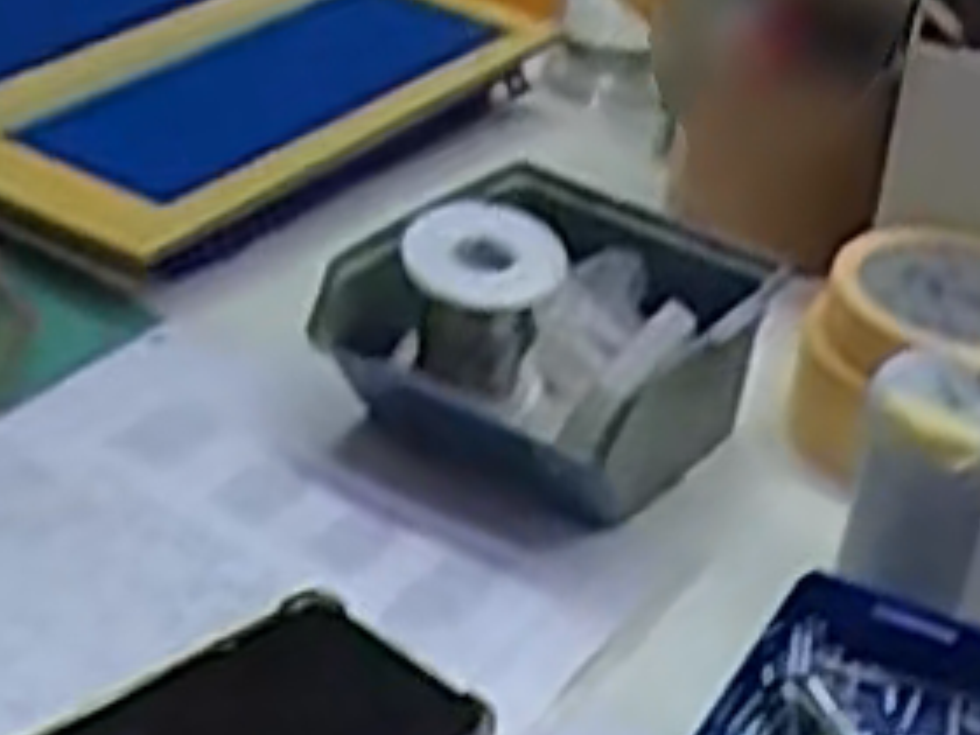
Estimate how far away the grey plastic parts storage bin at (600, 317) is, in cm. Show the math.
Edges: (337, 254), (735, 424)
Physical span ≈ 15.2 cm
Span in the image = √((735 - 337)² + (424 - 254)²) = 433 px
Focal length ≈ 2020 px
Depth = focal length × physical span / span in the image = 2020 × 15.2 / 433 = 70.9 cm
